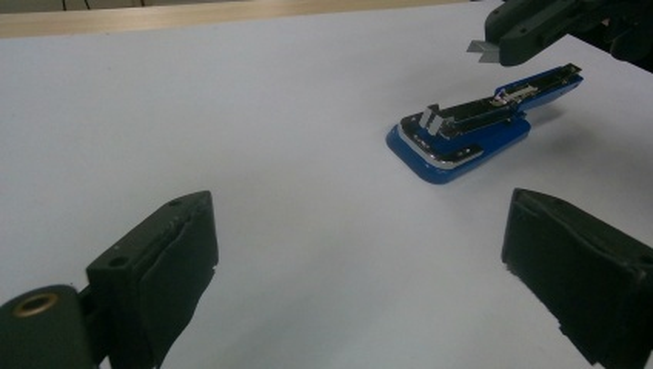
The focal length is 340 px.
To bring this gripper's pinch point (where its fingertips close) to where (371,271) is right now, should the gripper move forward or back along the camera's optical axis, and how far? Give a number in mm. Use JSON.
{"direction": "forward", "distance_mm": 63}

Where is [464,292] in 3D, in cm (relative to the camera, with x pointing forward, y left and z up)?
(17.8, -7.3, -5.8)

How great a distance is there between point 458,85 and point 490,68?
0.249 ft

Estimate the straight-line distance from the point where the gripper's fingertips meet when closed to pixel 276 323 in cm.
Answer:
7.3

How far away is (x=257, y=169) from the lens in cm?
21.0

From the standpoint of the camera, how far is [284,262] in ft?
0.559

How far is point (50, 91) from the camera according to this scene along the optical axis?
0.223m

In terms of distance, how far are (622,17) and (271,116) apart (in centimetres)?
22.4

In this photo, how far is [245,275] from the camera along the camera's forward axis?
162 millimetres

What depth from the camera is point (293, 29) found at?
1.148 ft

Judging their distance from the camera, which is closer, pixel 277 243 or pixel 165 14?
pixel 277 243

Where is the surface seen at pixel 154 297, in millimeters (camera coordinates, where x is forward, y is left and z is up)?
(64, 33, -22)

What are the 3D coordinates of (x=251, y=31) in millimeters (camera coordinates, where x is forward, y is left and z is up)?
(331, 75, 153)

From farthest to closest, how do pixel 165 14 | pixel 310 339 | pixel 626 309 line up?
pixel 165 14
pixel 310 339
pixel 626 309

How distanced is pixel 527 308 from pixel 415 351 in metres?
0.073

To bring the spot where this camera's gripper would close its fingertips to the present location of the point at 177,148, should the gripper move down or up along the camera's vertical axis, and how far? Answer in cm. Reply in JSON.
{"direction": "up", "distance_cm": 3.0}

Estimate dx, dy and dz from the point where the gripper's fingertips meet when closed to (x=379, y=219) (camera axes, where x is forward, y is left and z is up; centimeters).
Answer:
(8.7, -2.2, -1.3)

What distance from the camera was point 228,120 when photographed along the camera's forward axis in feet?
0.774

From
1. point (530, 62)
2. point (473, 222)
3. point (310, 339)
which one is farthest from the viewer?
point (530, 62)

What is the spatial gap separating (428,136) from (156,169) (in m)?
0.180

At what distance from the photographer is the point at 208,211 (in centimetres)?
8.6

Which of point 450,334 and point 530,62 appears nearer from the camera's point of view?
point 450,334

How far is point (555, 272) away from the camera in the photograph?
0.236 ft

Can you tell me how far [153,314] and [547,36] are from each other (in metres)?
0.230

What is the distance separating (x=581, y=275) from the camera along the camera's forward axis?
65 mm

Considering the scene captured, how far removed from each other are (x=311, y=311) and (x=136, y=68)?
22.9cm

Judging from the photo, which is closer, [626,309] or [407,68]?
[626,309]
